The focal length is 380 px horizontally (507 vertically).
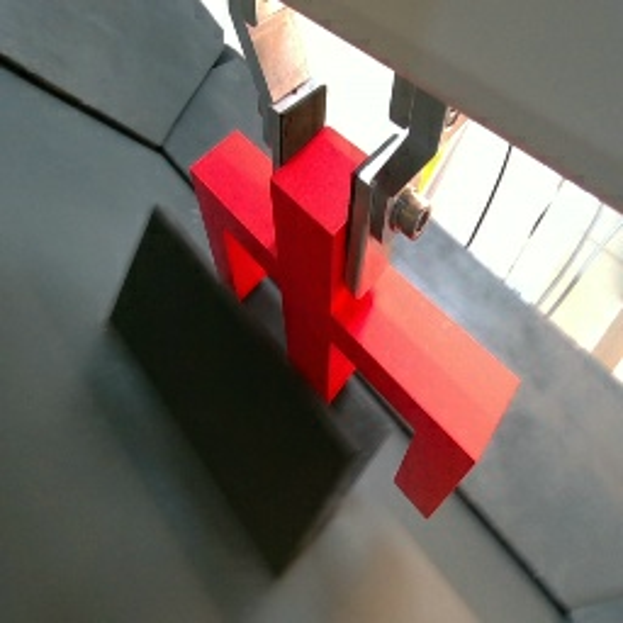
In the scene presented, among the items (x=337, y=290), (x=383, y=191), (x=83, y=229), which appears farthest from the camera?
(x=83, y=229)

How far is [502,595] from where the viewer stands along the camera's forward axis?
9.71 inches

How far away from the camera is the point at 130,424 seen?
0.474 feet

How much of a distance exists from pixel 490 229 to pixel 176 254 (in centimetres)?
61.2

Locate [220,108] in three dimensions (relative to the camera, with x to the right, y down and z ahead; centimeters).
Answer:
(-11.8, -21.8, 53.5)

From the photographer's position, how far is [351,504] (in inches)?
8.11

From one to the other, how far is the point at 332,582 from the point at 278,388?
2.65 inches

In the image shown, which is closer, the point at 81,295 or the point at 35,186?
the point at 81,295

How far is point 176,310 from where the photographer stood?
0.163 metres

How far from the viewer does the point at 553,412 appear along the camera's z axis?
0.361m

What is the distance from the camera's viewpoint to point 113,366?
16.1 cm

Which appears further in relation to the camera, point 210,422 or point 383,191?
point 210,422

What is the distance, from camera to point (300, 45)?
0.412 feet

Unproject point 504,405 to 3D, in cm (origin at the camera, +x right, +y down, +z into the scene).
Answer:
(7.0, 2.4, 13.1)

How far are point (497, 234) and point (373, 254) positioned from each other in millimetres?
602

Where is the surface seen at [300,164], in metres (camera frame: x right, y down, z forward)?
(-0.001, -0.040, 0.134)

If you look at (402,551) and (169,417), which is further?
(402,551)

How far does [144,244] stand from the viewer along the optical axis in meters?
0.172

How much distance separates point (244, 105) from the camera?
1.775ft

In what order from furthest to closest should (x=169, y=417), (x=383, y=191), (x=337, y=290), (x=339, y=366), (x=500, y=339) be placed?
(x=500, y=339)
(x=339, y=366)
(x=169, y=417)
(x=337, y=290)
(x=383, y=191)

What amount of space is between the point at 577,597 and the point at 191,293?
33.6 centimetres

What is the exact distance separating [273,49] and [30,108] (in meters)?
0.292
